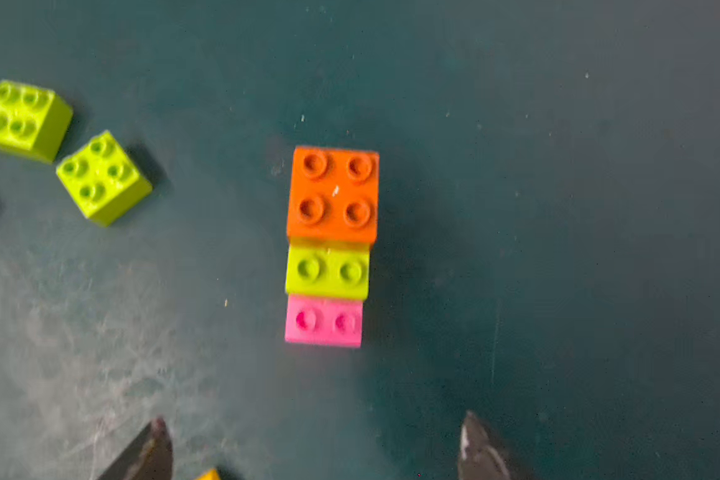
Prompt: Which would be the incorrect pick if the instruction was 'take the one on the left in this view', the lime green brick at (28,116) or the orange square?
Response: the orange square

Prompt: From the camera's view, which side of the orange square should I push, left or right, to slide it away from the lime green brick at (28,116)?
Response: left

